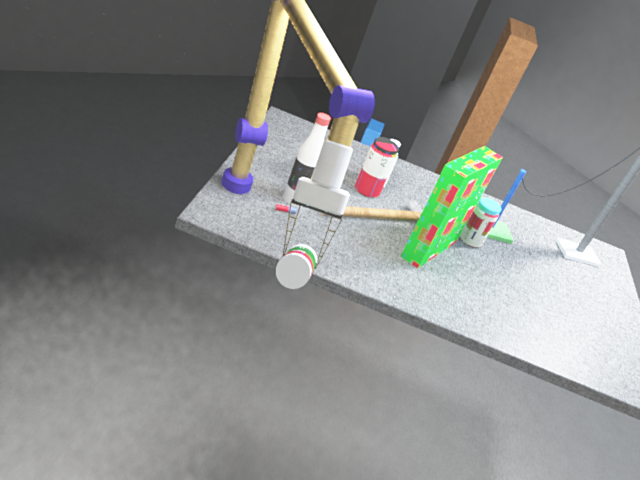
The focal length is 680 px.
From the viewpoint of this photo, the bottle at column 296, row 266 is 4 ft away.
Seen from the camera, the hammer at column 385, row 212 lies at a depth of 6 ft.
Pixel column 544, row 56 is at a depth of 16 ft.
Of the jar at column 376, row 167 and the box at column 450, row 205, the more remote from the camera is the jar.
Measured point to point, the jar at column 376, row 167 and the bottle at column 296, row 266 are 2 ft apart.
Checking pixel column 417, row 216 against pixel column 80, row 209, the farther from the camera turns out to be pixel column 80, row 209.
Measured from the camera, pixel column 584, row 261 is 6 ft away.
Out of pixel column 449, row 452 and pixel column 399, row 327, the one further from the camera is pixel column 399, row 327.
